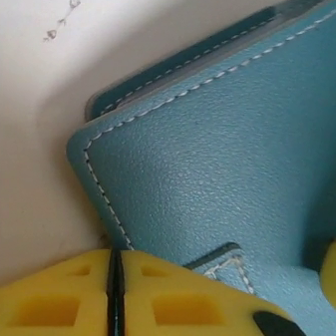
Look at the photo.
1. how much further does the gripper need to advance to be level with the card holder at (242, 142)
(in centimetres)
0.7 centimetres from the fingertips.
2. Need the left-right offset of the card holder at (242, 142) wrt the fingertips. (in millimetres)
Maybe 28 millimetres right.
